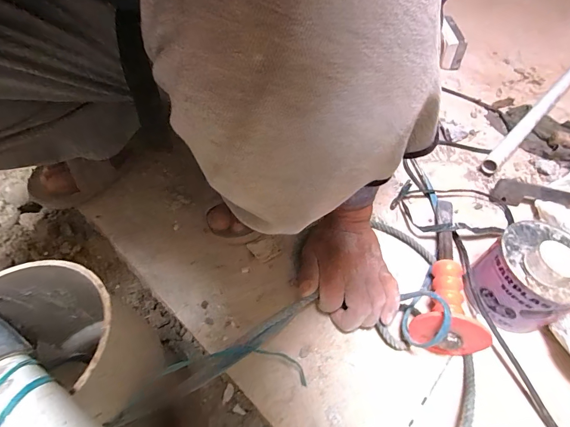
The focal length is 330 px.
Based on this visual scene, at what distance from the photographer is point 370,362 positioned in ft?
1.159

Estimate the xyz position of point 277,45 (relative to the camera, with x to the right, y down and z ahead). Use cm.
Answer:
(-0.2, -4.7, 9.2)

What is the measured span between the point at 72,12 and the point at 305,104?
0.303 meters

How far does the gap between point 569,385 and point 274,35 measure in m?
0.463

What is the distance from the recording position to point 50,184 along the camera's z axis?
46.5 cm

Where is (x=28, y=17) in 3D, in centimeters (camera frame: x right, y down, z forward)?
(-20.4, -15.7, 27.7)

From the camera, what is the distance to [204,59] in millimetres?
96

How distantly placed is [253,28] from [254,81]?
0.014 metres

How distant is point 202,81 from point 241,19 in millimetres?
22

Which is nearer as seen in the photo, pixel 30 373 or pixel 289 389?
pixel 30 373

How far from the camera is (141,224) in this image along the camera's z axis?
45.6 centimetres

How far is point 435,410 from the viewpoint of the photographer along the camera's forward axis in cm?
32.5

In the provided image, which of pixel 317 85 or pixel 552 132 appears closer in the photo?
pixel 317 85

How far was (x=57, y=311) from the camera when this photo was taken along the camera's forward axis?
0.331 metres

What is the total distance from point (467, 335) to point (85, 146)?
0.487 m

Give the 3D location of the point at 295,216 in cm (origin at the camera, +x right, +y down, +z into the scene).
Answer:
(0.5, 0.1, 13.9)

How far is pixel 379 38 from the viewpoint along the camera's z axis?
9.7 cm

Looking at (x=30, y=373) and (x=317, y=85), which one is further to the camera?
(x=30, y=373)

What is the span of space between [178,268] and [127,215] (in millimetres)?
116

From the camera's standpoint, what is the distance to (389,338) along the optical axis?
0.351 metres

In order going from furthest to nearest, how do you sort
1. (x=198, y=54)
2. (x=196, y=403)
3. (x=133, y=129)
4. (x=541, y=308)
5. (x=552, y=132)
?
(x=552, y=132) > (x=133, y=129) > (x=196, y=403) > (x=541, y=308) > (x=198, y=54)

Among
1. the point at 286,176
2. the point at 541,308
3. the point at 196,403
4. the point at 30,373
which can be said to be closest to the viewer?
the point at 286,176

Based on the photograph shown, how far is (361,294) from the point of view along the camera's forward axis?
34.7 cm
